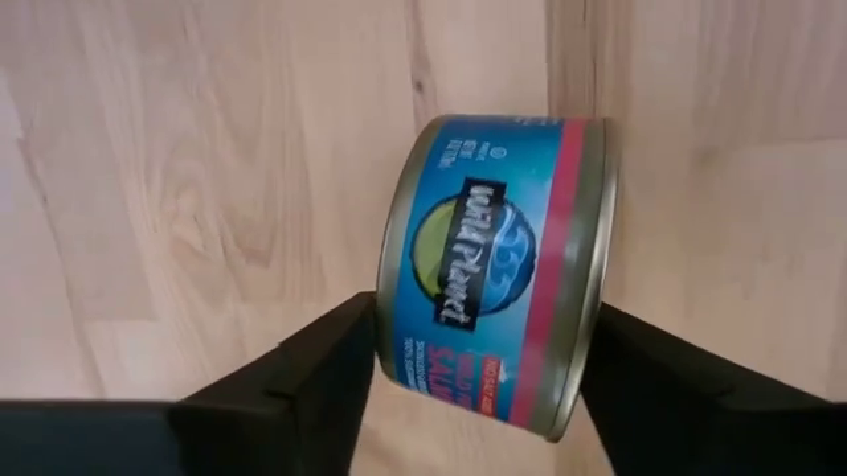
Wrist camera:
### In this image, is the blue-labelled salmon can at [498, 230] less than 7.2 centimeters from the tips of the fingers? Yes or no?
yes

